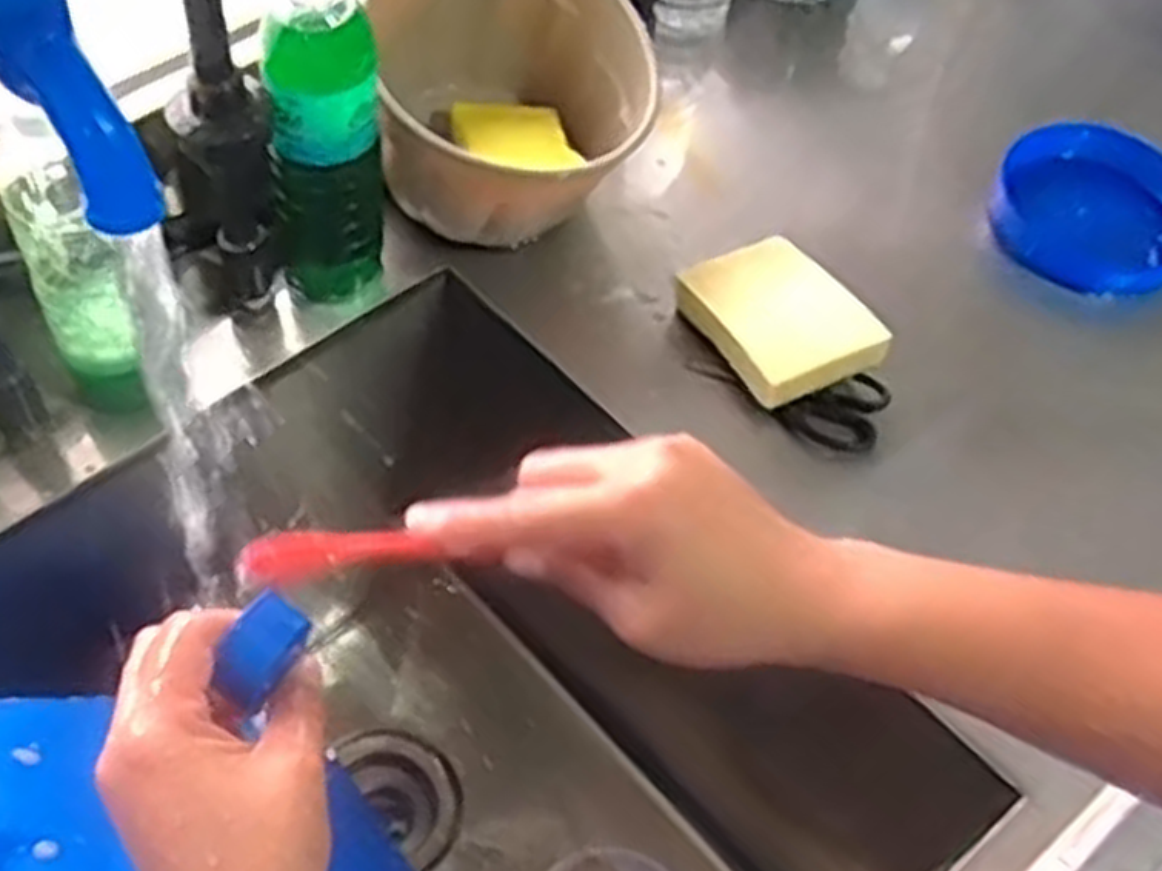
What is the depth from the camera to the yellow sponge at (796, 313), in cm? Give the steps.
Opposite edges: (675, 282), (890, 344)
Real size across the view ~ 12.6 cm
Size in pixels = sqrt((890 - 675)**2 + (344 - 282)**2) = 224 px
Focal length ~ 1200 px
Distance = focal length * real size / size in pixels = 1200 * 12.6 / 224 = 67.5 cm
